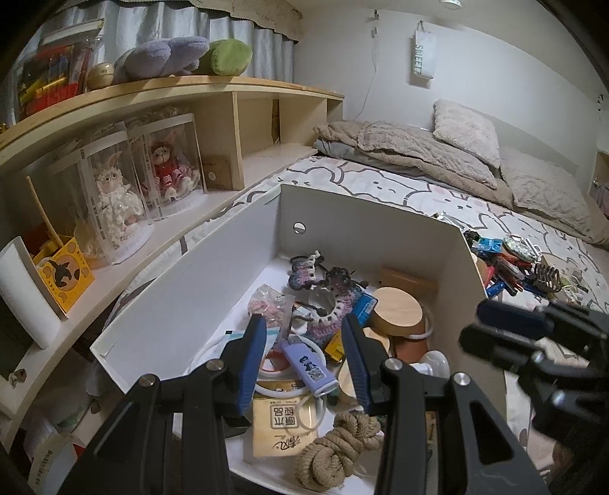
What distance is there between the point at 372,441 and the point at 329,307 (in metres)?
0.17

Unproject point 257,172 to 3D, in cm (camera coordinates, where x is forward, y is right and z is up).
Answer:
(66.6, -13.5, 27.0)

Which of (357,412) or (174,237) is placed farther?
(174,237)

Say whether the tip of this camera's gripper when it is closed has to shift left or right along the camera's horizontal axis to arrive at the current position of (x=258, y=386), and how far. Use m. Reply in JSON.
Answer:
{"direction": "left", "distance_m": 0.037}

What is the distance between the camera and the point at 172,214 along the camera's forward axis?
0.45m

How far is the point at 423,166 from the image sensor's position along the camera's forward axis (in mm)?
809

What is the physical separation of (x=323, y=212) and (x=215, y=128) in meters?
0.35

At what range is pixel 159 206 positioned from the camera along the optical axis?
421mm

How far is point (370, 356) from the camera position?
0.08 metres

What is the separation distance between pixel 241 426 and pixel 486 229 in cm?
75.0

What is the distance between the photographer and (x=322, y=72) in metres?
1.07

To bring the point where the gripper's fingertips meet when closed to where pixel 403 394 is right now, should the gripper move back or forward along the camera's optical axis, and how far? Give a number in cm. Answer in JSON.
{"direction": "back", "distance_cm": 7.1}

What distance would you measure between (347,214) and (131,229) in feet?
1.24

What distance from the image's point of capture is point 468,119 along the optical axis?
2.560 feet

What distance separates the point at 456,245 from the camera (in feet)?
0.84

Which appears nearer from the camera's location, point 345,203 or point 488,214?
point 345,203

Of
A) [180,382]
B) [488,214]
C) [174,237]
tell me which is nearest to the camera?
[180,382]

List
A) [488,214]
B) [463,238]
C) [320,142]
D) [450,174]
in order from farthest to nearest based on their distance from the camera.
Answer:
[320,142], [450,174], [488,214], [463,238]

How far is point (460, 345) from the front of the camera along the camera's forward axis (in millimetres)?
102

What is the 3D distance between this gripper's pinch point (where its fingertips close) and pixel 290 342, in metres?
0.11

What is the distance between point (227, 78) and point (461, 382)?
549 mm

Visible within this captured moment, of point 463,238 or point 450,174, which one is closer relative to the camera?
point 463,238

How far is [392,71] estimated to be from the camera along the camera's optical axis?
92.1 centimetres

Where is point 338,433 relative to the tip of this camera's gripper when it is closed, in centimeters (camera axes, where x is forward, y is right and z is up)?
(0.1, 2.6, -8.7)

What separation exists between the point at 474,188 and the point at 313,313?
3.069ft

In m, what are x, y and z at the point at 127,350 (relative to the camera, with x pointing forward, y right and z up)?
(0.128, -0.128, -0.066)

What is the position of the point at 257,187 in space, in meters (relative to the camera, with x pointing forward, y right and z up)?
(0.570, -0.114, 0.187)
